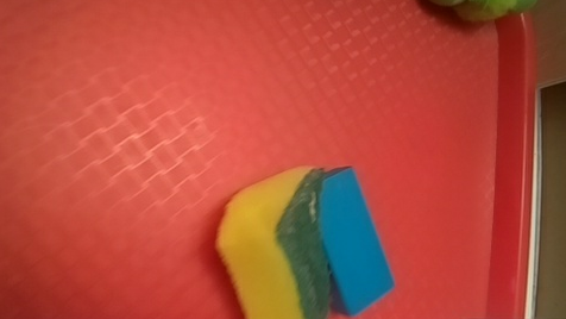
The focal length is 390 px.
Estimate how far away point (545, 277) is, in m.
0.27
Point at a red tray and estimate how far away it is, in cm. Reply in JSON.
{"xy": [99, 69], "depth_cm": 14.3}
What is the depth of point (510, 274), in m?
0.23
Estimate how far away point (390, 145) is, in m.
0.20
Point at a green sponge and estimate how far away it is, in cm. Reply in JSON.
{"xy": [270, 254], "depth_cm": 13.2}
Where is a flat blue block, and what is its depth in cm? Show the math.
Location: (353, 238)
Edges: (333, 172), (370, 305)
Apparent span = sqrt((370 - 333)^2 + (305 - 172)^2) = 138 px
Real span ≈ 6.2 cm
Distance = focal length * real span / apparent span = 390 * 6.2 / 138 = 17.5 cm
